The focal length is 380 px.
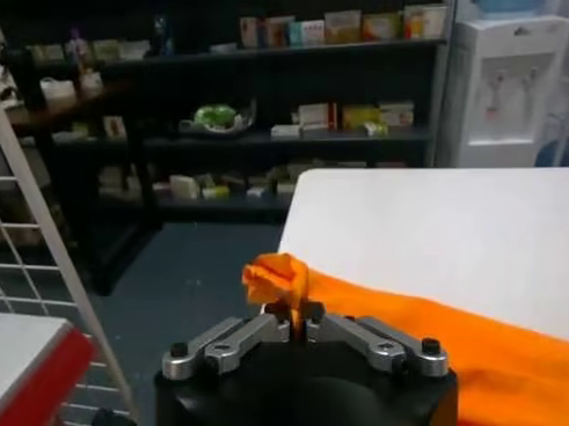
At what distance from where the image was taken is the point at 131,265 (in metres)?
1.724

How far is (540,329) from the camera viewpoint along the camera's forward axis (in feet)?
1.053

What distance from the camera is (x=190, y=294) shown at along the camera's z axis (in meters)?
1.521

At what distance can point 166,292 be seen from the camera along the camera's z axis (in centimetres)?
154.6

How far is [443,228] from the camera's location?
17.95 inches

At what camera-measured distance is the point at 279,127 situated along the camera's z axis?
1.785 metres

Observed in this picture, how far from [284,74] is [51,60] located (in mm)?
1163

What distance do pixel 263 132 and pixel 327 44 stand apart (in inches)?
18.89

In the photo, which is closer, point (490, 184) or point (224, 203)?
point (490, 184)

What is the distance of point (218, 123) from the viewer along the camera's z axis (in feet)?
5.699

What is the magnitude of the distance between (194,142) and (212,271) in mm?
597

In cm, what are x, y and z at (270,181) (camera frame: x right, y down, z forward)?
(-7.6, -16.8, 201.3)

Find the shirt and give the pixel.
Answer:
(277,276)

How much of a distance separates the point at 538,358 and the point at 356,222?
0.821 ft

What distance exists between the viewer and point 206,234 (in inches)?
74.55

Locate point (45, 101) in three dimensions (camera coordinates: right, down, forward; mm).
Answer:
(-821, -384, 1278)

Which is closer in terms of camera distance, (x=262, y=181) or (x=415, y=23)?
(x=415, y=23)

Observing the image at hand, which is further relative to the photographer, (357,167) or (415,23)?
(357,167)
